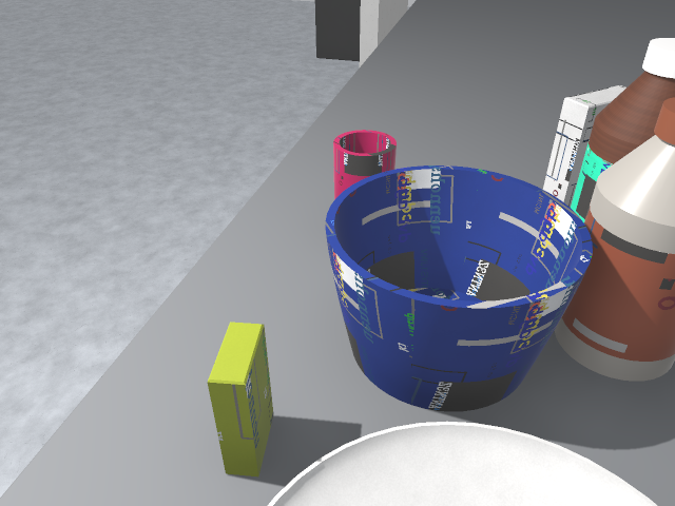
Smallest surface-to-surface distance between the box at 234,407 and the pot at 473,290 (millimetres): 42 millimetres
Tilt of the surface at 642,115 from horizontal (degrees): 58 deg
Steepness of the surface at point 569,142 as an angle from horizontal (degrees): 90 deg
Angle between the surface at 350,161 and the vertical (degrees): 0 deg
